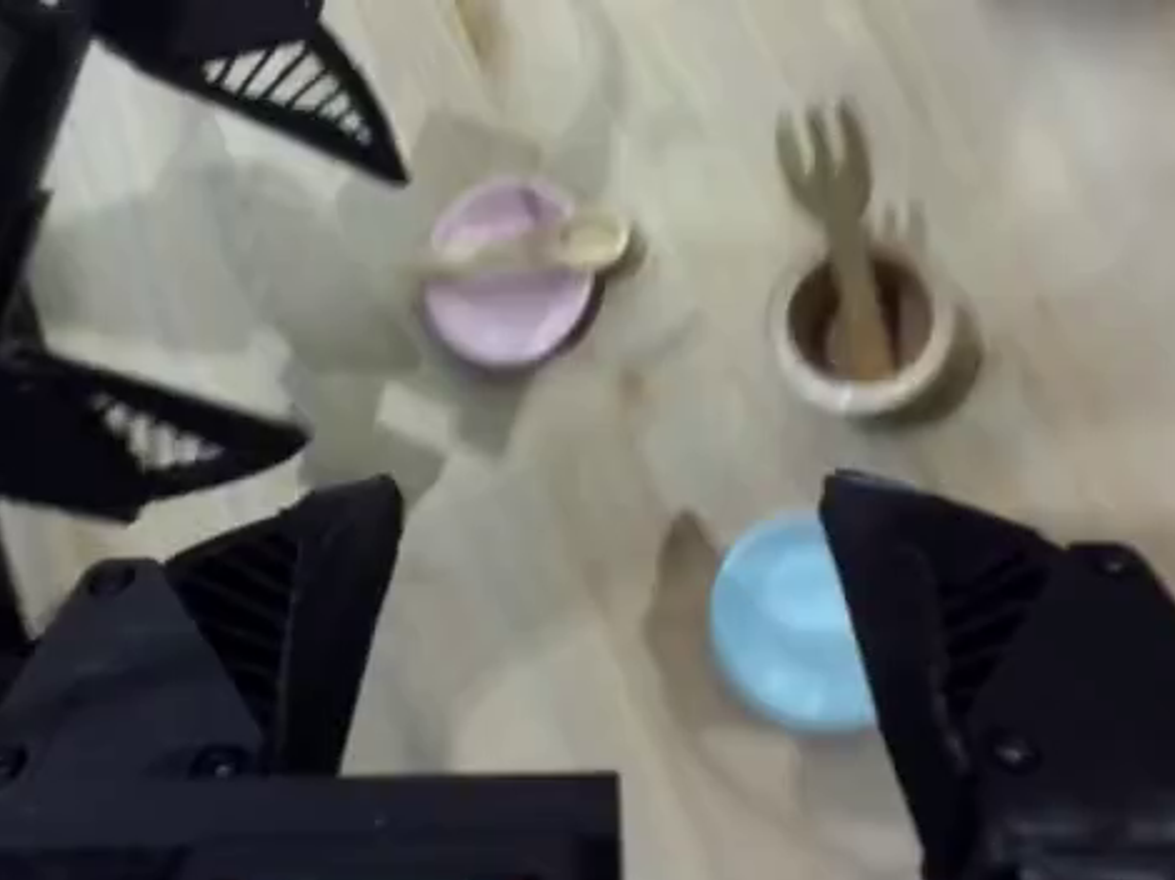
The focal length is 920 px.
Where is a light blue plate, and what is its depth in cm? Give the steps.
Location: (781, 616)
Edge pixels: (753, 529), (808, 731)
Size in the image = sqrt((808 - 753)**2 + (731 - 529)**2) = 209 px
Actual size ~ 7.8 cm
Distance from the camera = focal length * actual size / size in the image = 920 * 7.8 / 209 = 34.3 cm
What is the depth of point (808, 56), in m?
0.345
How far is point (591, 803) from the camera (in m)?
0.098
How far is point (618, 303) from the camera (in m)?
0.373
